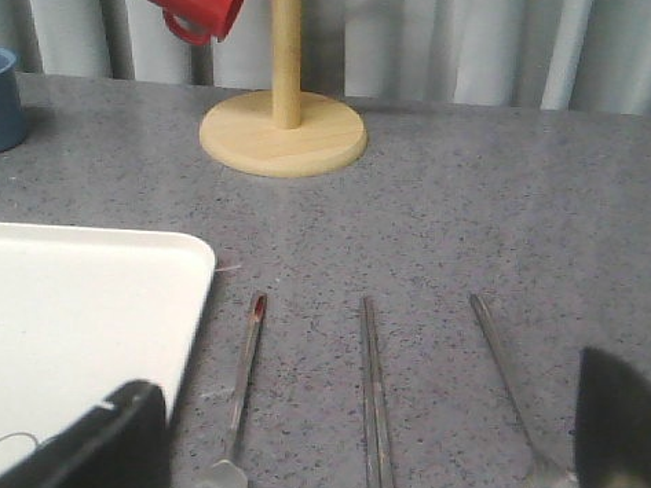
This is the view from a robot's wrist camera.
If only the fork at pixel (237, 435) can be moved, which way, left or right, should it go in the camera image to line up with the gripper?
right
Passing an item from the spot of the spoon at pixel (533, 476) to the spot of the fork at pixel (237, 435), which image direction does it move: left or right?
left
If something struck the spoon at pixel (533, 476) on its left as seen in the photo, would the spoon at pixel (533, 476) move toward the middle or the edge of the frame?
the edge
